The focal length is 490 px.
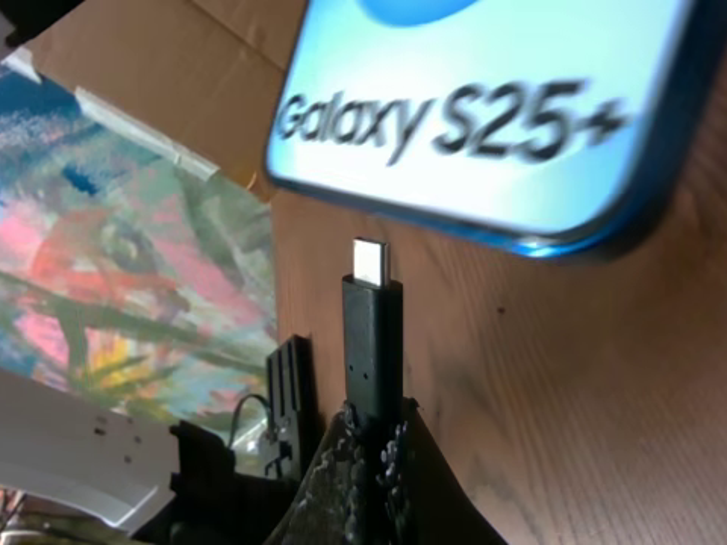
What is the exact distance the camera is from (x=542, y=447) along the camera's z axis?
0.34 meters

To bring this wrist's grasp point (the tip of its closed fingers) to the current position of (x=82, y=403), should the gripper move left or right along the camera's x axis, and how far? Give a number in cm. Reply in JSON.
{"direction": "left", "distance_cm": 20.0}

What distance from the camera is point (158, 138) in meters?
0.79

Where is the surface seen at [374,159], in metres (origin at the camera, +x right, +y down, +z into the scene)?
(0.002, -0.016, 0.070)

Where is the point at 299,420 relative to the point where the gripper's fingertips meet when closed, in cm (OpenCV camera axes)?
(-6.6, 11.9, 41.5)

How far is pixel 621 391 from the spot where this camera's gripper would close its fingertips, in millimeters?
276

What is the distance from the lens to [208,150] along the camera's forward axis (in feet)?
2.63

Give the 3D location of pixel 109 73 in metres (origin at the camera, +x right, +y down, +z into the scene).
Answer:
(-0.367, -0.288, 0.703)

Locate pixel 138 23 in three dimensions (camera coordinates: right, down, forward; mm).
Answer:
(-307, -340, 664)

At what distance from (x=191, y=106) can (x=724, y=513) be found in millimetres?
771

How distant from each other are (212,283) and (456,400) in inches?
29.09

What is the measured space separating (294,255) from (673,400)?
0.53m

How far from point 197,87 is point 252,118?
0.09 meters

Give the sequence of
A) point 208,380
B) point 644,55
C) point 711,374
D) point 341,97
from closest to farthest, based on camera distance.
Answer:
point 644,55
point 341,97
point 711,374
point 208,380

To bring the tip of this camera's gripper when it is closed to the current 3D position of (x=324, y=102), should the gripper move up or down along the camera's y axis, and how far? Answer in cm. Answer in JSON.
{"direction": "up", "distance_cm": 6.3}

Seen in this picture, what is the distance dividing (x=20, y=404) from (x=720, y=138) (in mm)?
495

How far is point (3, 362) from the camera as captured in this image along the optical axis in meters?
1.10

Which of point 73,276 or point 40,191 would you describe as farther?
point 73,276

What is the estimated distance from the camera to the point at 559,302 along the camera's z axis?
1.215 ft

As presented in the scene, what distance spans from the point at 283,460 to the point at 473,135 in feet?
1.60

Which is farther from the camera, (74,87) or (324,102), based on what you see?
(74,87)

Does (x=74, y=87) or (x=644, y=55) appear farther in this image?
(x=74, y=87)

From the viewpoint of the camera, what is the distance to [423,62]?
0.07 m

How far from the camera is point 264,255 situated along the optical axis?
0.99 m

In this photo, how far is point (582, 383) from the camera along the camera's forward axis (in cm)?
33.3

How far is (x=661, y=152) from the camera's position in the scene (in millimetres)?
42

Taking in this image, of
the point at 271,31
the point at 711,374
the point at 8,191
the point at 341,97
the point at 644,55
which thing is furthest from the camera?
the point at 8,191
